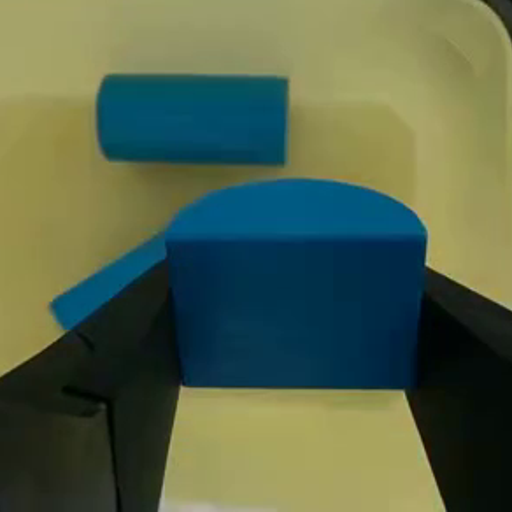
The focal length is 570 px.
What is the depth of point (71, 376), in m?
0.063
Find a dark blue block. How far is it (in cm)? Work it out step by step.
Pixel: (291, 288)
Edges: (170, 284), (425, 284)
Span in pixels = 425 - 170 = 255 px
True span ≈ 3.9 cm
Distance = focal length × true span / span in pixels = 570 × 3.9 / 255 = 8.7 cm
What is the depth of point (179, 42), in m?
0.175
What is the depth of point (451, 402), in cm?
8.3
